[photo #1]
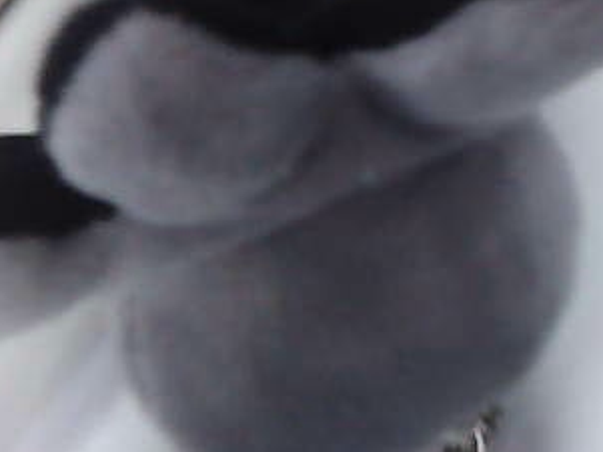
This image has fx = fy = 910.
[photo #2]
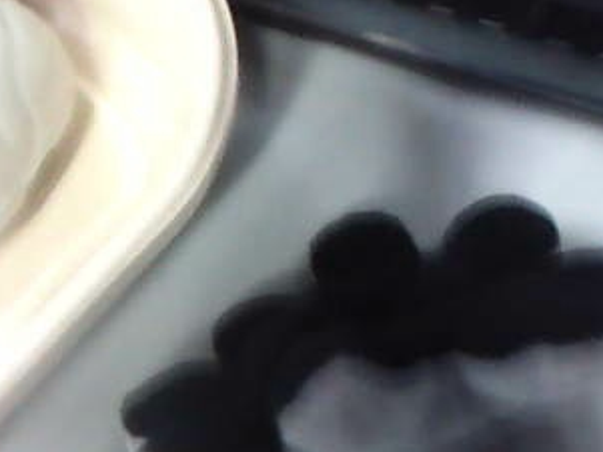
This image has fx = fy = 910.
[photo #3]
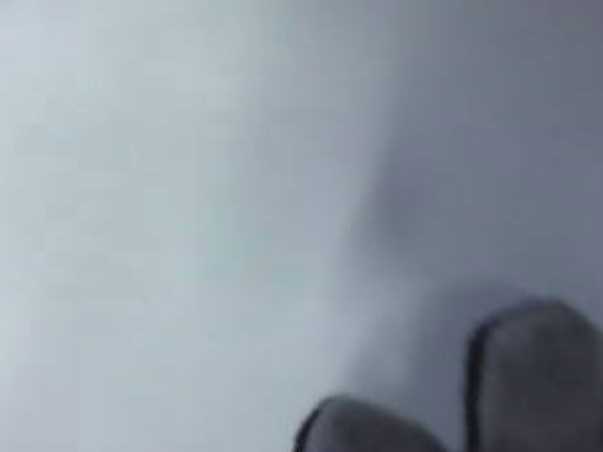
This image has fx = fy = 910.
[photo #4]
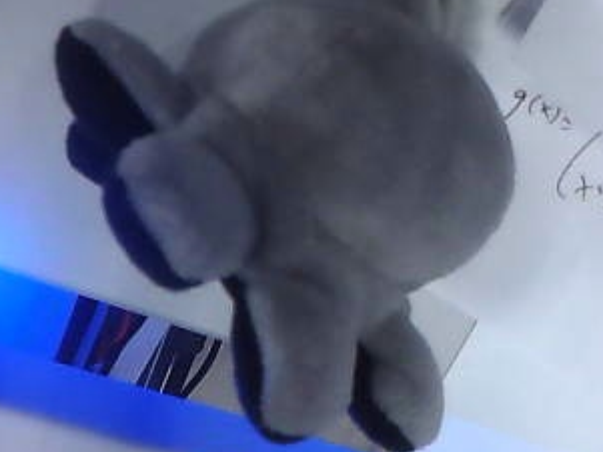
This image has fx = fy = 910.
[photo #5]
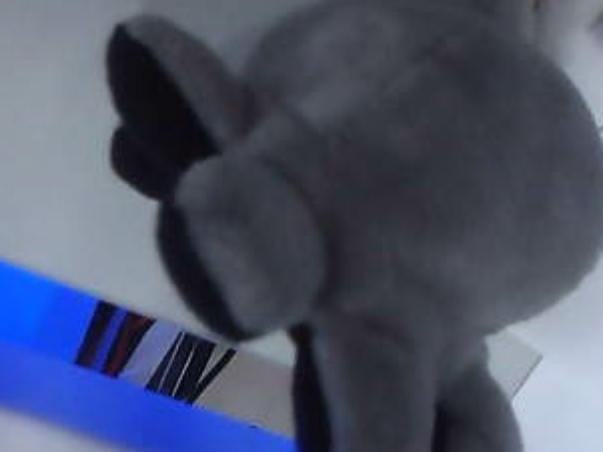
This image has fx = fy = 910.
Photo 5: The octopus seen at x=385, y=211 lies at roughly 0.109 m from the camera.
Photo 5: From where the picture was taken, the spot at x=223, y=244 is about 0.093 m away.
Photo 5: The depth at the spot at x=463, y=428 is 0.121 m.
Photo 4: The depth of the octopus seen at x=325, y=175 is 0.128 m.
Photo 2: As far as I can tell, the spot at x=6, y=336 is 0.202 m from the camera.
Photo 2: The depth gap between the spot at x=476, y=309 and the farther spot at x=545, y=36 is 0.043 m.
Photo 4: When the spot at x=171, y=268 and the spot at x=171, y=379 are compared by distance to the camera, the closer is the spot at x=171, y=268.
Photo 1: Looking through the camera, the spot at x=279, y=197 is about 0.080 m away.
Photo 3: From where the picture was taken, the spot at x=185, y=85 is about 0.150 m away.
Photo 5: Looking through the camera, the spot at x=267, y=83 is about 0.119 m away.
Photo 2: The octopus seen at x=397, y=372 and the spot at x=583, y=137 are 0.100 m apart.
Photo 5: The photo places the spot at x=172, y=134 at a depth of 0.117 m.
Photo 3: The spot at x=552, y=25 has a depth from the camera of 0.123 m.
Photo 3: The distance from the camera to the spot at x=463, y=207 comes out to 0.138 m.
